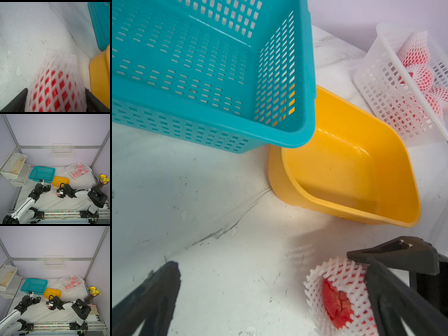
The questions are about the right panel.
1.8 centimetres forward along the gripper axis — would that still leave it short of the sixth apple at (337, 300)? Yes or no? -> Yes
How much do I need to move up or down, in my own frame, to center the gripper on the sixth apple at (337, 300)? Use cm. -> 10.1 centimetres down
